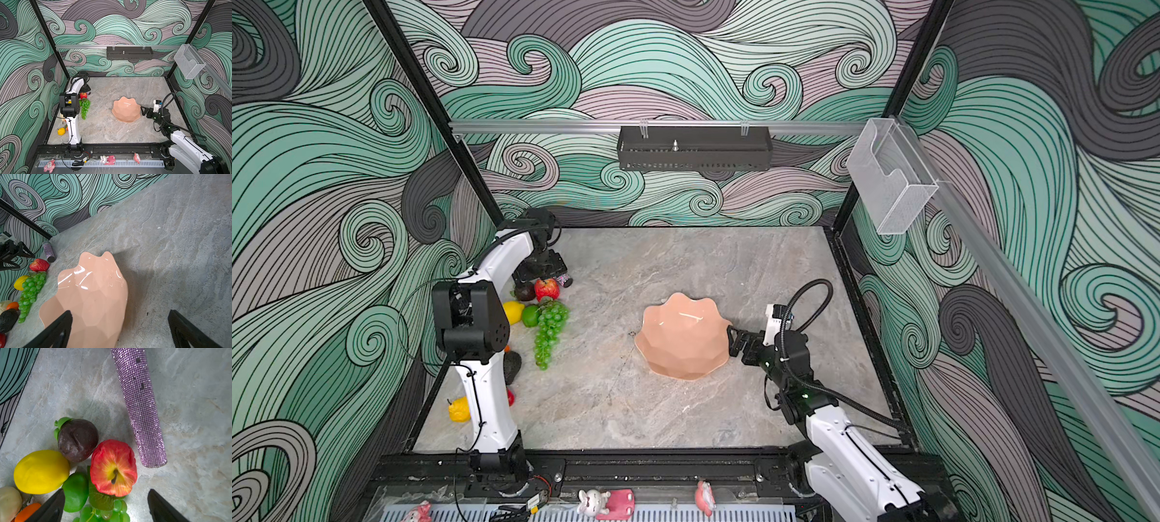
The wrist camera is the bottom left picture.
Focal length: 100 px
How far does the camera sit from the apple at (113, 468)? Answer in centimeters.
Close to 11.6 centimeters.
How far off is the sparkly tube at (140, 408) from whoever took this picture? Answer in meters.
Looks like 0.133 meters.
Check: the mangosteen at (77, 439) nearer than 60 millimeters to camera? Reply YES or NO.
NO.
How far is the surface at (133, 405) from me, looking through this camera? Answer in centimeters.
Maybe 13.5 centimeters.
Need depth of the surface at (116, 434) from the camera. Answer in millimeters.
Roughly 174 millimeters from the viewpoint.
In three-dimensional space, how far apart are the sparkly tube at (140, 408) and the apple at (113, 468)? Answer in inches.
Estimated: 3.1 inches.
